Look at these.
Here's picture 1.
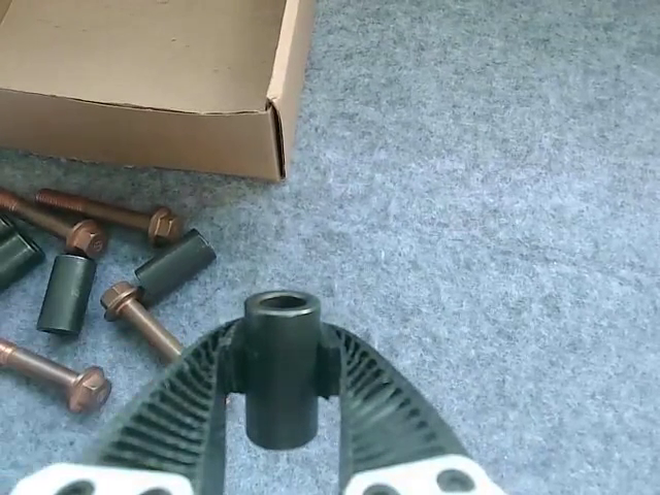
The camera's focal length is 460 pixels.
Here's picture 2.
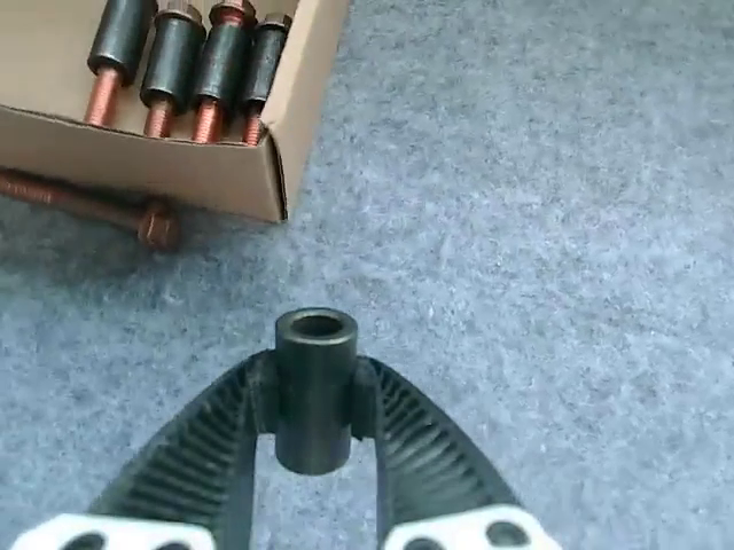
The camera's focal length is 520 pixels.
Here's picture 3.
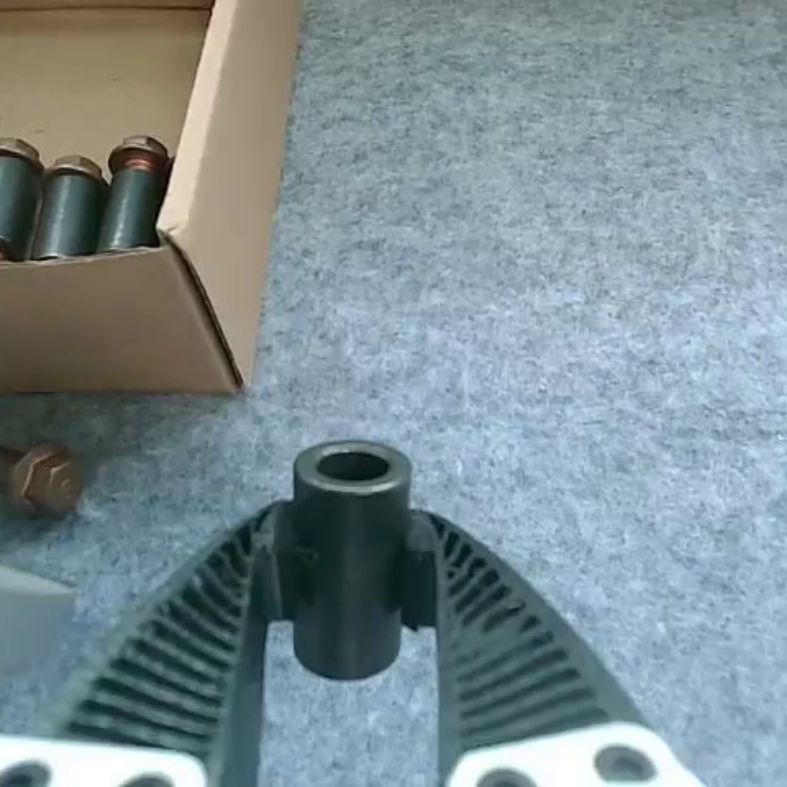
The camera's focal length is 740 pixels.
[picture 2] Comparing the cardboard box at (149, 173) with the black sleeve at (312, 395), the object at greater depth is the cardboard box.
